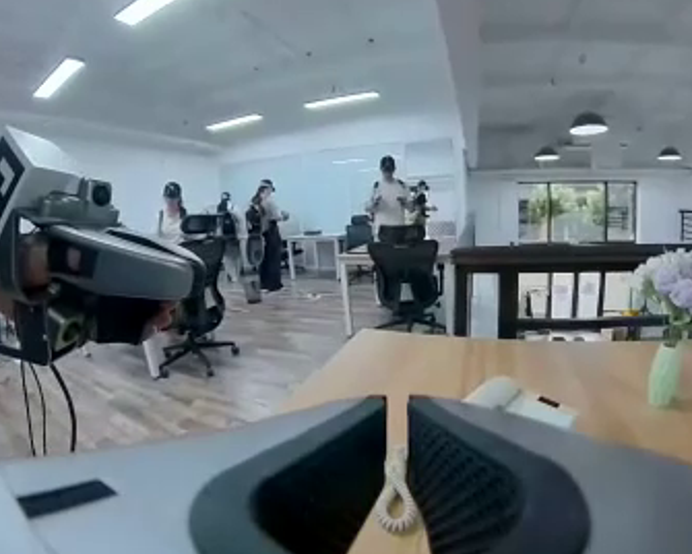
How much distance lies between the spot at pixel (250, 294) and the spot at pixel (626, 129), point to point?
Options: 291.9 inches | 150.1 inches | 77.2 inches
291.9 inches
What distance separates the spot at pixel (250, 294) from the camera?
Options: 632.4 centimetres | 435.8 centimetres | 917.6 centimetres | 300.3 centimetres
435.8 centimetres
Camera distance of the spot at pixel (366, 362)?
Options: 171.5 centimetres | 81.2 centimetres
81.2 centimetres
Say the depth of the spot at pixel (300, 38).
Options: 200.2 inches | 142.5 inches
142.5 inches
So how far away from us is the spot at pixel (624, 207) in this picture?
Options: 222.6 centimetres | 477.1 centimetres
477.1 centimetres
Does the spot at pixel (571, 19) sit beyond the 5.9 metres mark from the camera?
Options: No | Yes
No
